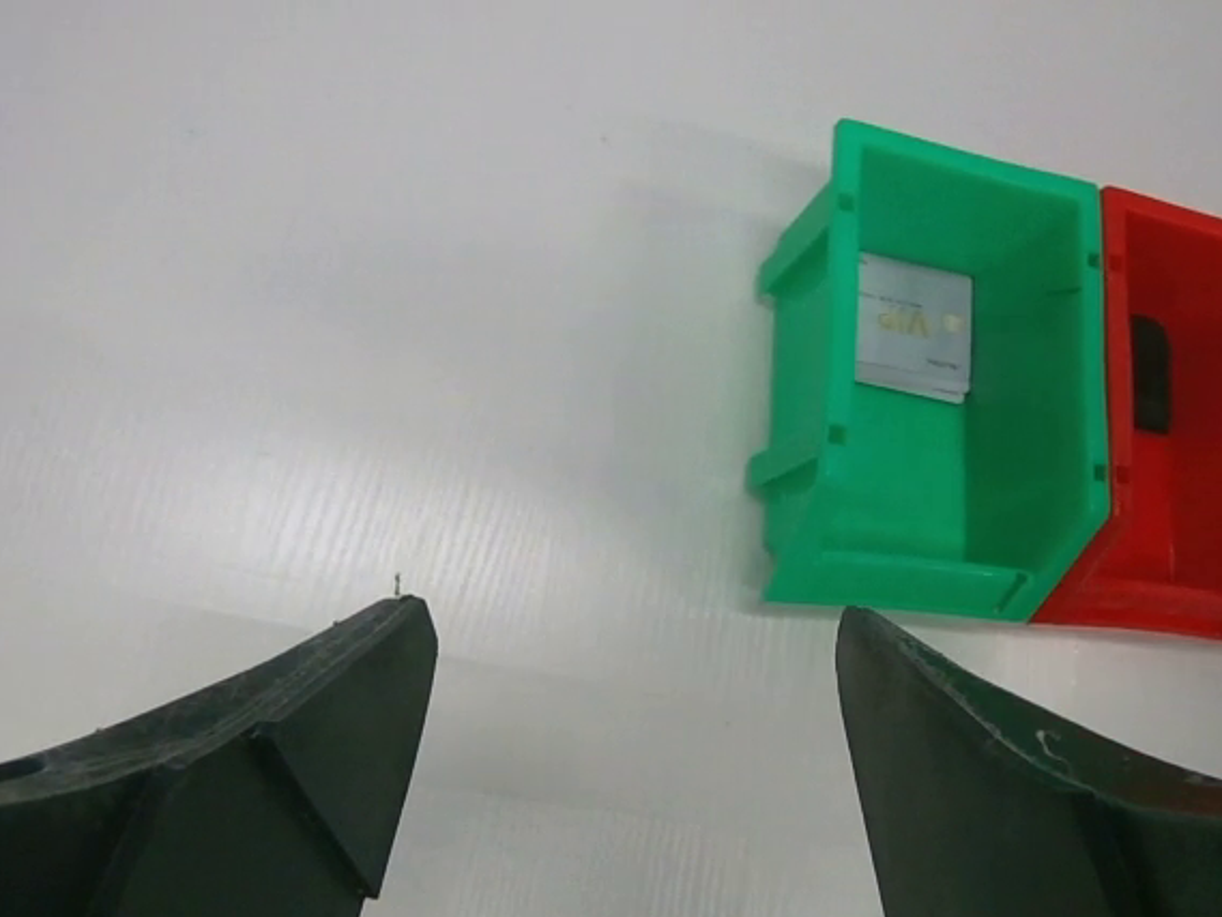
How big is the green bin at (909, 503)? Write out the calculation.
Actual size ≈ 18.1 cm
Edges: (921, 610), (947, 149)
Size in pixels = √((947 − 921)² + (610 − 149)²) = 462 px
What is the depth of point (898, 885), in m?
0.108
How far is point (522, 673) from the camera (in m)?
0.330
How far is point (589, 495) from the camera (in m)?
0.348
